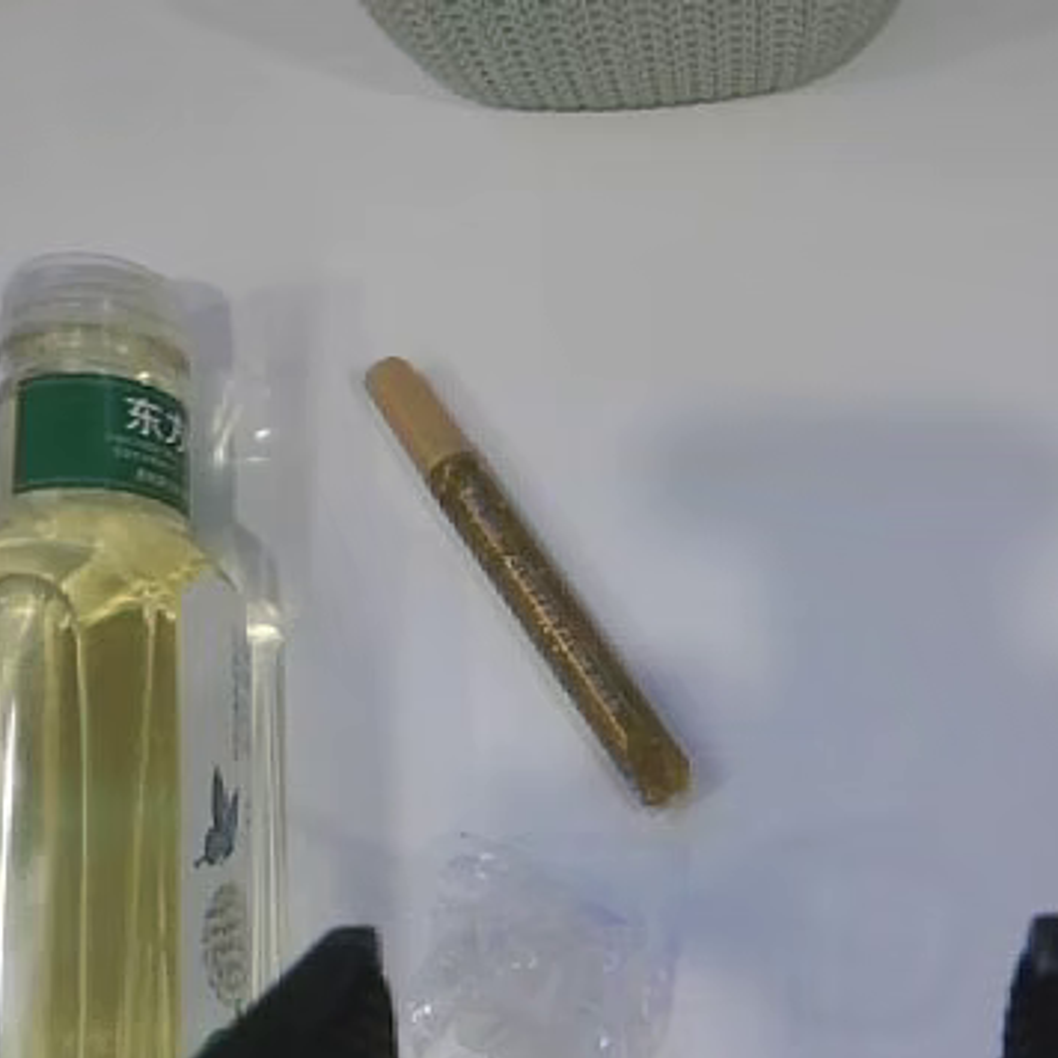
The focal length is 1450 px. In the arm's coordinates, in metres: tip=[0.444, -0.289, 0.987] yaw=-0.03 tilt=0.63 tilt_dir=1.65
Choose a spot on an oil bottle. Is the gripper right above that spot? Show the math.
Oil bottle: at (60, 747)
Going straight down, the gripper lands at: (748, 955)
Offset right in the picture ≈ -0.131 m
Offset up in the picture ≈ 0.041 m
Picture right, in the arm's axes = (cos(yaw), sin(yaw)) = (cos(-0.03), sin(-0.03)) = (1.000, -0.030)
Picture up, in the arm's axes = (-sin(yaw), cos(yaw)) = (0.030, 1.000)
Move = offset right × picture right + offset up × picture up = -0.131 × (1.000, -0.030) + 0.041 × (0.030, 1.000) = (-0.130, 0.045) m
Goal = tip + move = (0.444, -0.289) + (-0.130, 0.045) = (0.314, -0.244) m
Distance to move = √((-0.130)² + 0.045²) = 0.138 m
Lined up (within 0.02 m)? 0.138 ≥ 0.02, so no
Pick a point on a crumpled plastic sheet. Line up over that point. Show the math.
Crumpled plastic sheet: at (536, 997)
Going straight down, the gripper lands at: (748, 955)
Offset right in the picture ≈ -0.047 m
Offset up in the picture ≈ -0.008 m
Picture right, in the arm's axes = (cos(yaw), sin(yaw)) = (cos(-0.03), sin(-0.03)) = (1.000, -0.030)
Picture up, in the arm's axes = (-sin(yaw), cos(yaw)) = (0.030, 1.000)
Move = offset right × picture right + offset up × picture up = -0.047 × (1.000, -0.030) + (-0.008) × (0.030, 1.000) = (-0.047, -0.007) m
Goal = tip + move = (0.444, -0.289) + (-0.047, -0.007) = (0.397, -0.296) m
Distance to move = √((-0.047)² + (-0.007)²) = 0.048 m
Lined up already (within 0.02 m)? 0.048 ≥ 0.02, so no
